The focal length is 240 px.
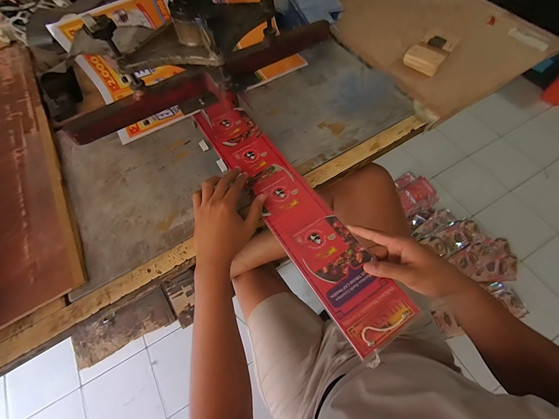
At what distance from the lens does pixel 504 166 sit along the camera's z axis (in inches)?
62.07

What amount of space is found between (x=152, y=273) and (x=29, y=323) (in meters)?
0.193

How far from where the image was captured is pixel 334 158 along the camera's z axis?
0.488 meters

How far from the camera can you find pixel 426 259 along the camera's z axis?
349 millimetres

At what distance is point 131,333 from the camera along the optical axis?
1.201 m

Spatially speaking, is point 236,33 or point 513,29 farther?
point 513,29

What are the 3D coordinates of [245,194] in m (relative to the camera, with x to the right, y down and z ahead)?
(-0.063, -0.028, 0.451)

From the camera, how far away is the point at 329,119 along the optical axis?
52.9 cm

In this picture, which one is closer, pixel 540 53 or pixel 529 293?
pixel 540 53

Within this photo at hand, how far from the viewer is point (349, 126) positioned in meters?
0.518

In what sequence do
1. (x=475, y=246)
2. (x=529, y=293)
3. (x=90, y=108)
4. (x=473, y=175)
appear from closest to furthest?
(x=90, y=108) < (x=475, y=246) < (x=529, y=293) < (x=473, y=175)

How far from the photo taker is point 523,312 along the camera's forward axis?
1.191m

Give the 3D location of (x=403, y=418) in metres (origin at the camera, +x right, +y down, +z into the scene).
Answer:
(0.144, 0.245, 0.285)

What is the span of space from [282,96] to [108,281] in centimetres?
49.9

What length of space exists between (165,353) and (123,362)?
0.682 feet

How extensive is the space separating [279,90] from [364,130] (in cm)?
22.3

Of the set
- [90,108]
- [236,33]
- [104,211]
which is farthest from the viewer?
[90,108]

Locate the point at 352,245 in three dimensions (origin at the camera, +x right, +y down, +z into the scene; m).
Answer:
(0.119, 0.058, 0.397)

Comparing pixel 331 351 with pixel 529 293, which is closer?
pixel 331 351

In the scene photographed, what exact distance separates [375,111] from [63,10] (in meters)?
0.855

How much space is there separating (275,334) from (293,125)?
46.7cm

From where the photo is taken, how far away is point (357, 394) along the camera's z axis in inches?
13.76

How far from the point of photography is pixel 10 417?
1.123 m
